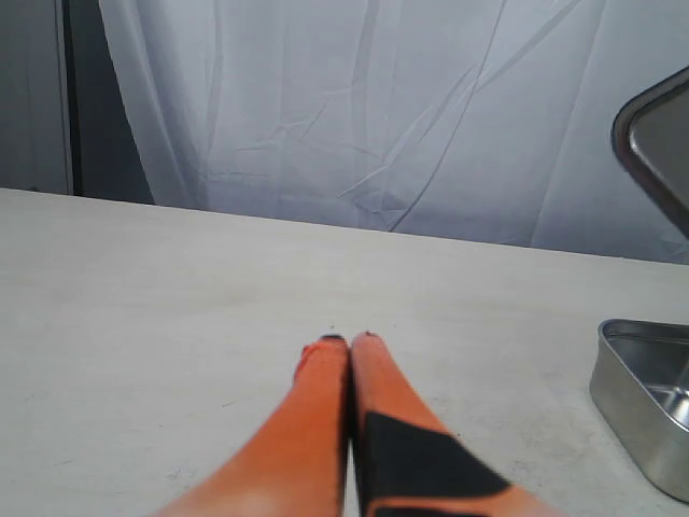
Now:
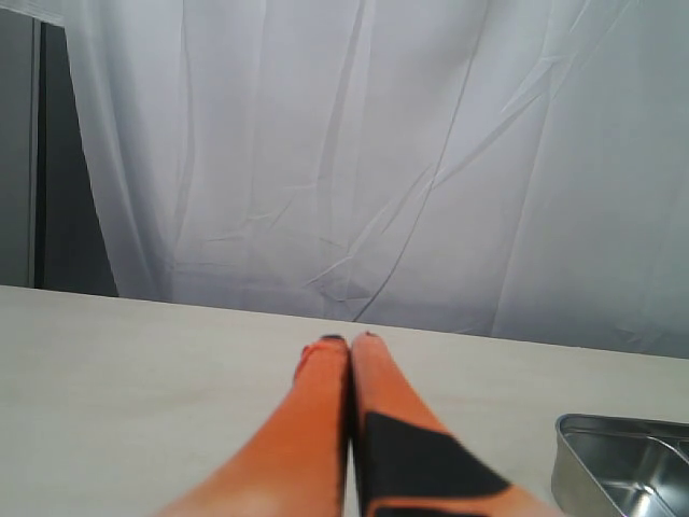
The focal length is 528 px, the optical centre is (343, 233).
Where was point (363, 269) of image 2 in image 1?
[399, 179]
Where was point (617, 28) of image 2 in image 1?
out of view
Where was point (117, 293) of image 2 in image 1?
[153, 199]
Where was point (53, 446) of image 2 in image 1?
[100, 340]
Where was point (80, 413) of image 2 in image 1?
[124, 311]
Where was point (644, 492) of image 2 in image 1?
[684, 396]
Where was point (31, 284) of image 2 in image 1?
[70, 194]
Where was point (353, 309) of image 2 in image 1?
[389, 220]
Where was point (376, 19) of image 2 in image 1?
out of view
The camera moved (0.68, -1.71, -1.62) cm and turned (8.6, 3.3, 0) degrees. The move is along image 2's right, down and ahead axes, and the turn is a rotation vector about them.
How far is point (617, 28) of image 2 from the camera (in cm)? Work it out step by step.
Same point in image 1: out of view, so can't triangulate
Depth: about 72.2 cm
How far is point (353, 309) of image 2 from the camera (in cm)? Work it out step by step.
Same point in image 1: (389, 220)
Lens distortion: small
Corrected for the turn = (389, 220) rotated by (-8.6, -3.3, 0) degrees = (359, 300)
Shift in y = 300 - 309 = -9 px, too small to triangulate
Depth: about 81.5 cm
